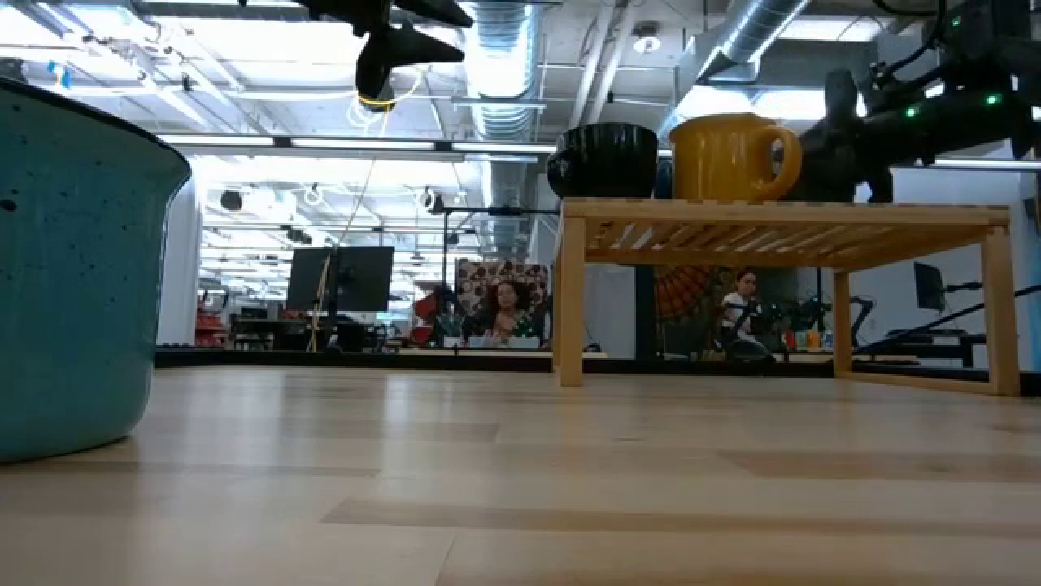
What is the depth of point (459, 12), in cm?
50.9
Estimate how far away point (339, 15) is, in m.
0.499
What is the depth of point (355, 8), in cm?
49.1
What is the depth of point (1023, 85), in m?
0.448
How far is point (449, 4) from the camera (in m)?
0.505
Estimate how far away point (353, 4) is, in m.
0.488
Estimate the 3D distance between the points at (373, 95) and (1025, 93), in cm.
59.8
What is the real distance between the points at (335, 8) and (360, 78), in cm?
7.4
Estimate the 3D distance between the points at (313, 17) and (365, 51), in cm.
6.2
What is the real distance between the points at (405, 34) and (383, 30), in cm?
2.3
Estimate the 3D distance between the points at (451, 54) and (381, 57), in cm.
7.1
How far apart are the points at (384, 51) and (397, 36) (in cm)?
2.1
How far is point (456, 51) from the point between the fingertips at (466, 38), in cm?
1.8
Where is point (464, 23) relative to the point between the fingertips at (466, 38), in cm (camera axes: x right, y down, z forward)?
0.1, -0.4, -2.0
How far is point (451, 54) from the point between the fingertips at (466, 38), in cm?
2.2
